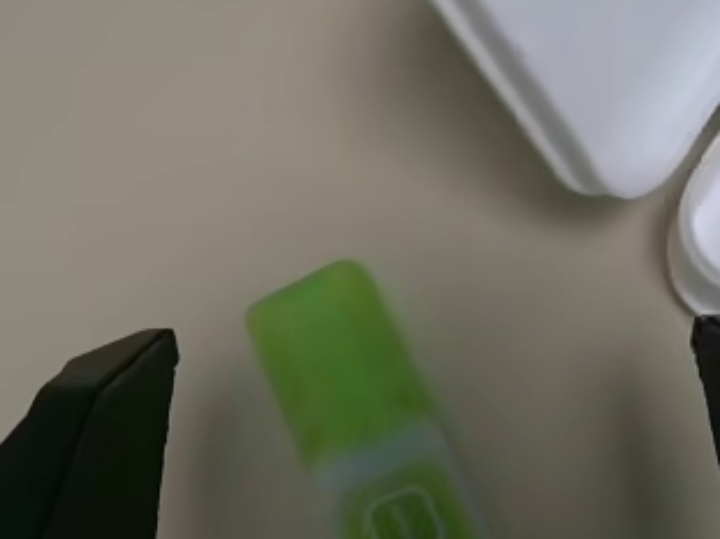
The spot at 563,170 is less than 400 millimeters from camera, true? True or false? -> True
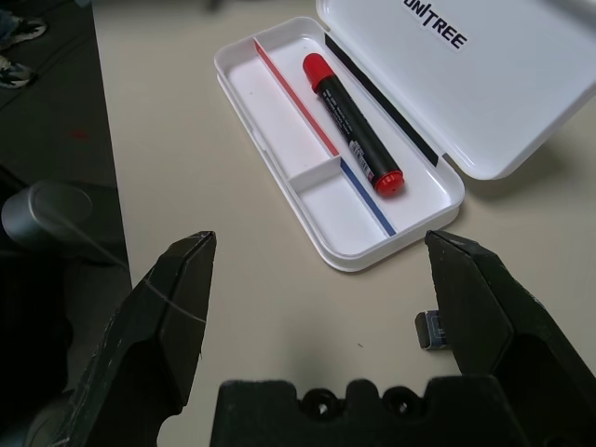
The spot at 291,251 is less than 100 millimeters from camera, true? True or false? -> False
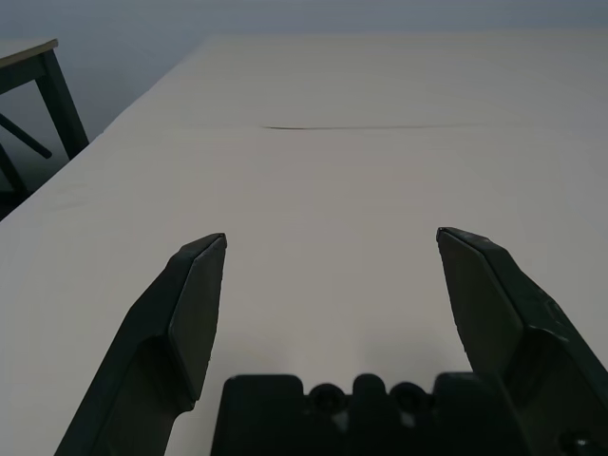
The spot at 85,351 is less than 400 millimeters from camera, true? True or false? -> True
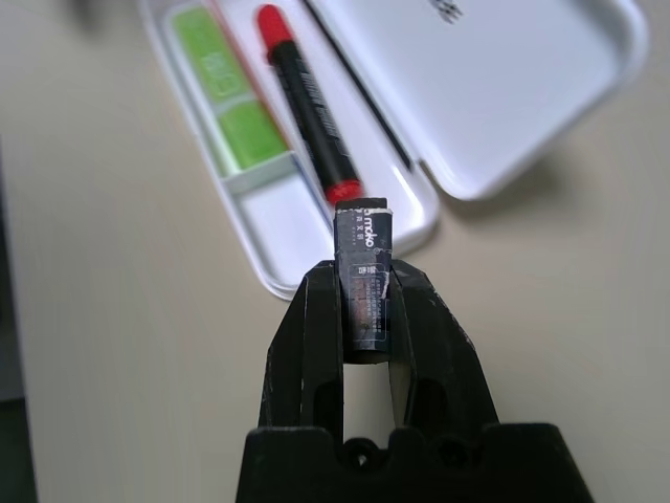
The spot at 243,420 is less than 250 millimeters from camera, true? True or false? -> True
